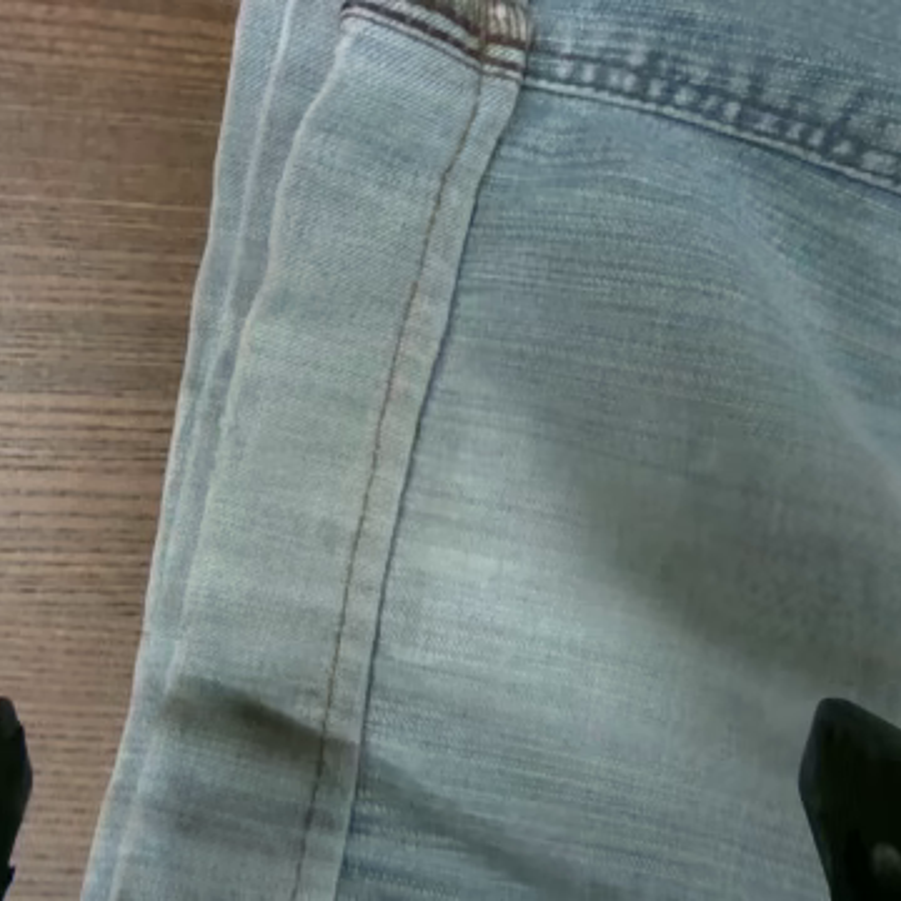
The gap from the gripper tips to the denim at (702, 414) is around 9.6 centimetres.
